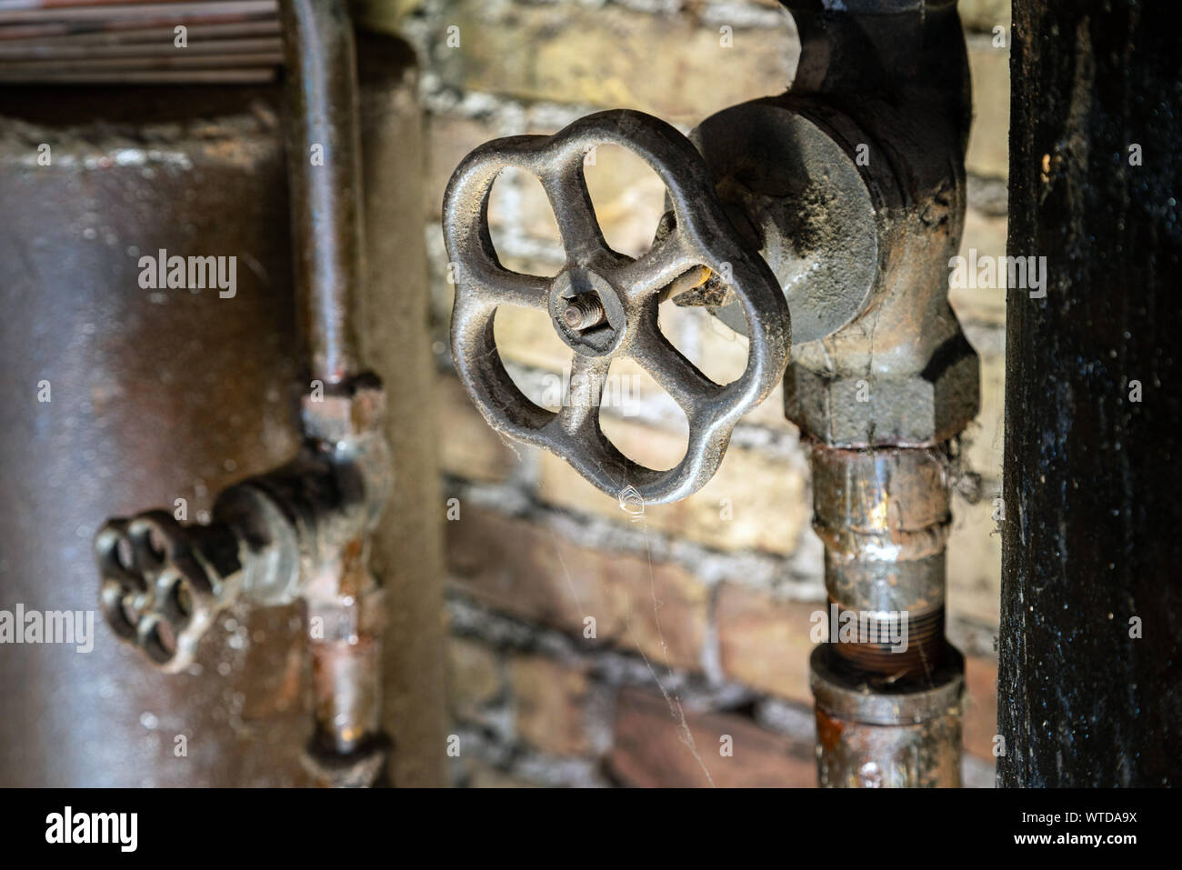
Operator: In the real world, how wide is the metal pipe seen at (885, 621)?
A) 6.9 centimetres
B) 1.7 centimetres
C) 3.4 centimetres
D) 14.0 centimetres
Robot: C
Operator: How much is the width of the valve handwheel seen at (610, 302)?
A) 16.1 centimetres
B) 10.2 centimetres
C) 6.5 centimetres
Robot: B
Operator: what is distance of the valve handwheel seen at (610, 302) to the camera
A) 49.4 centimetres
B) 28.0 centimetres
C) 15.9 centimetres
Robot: A
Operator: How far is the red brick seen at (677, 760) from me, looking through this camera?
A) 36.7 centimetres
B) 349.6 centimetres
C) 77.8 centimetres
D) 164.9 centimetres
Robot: C
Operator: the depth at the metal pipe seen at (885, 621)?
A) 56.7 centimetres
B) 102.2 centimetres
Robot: A
